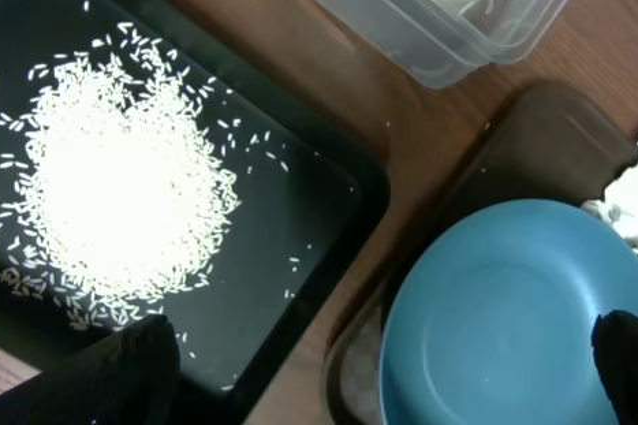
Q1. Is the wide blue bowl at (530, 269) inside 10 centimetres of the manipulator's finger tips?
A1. No.

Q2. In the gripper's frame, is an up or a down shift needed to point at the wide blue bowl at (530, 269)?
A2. down

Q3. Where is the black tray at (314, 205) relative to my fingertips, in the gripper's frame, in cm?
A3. 4.4 left, 7.1 down and 18.3 forward

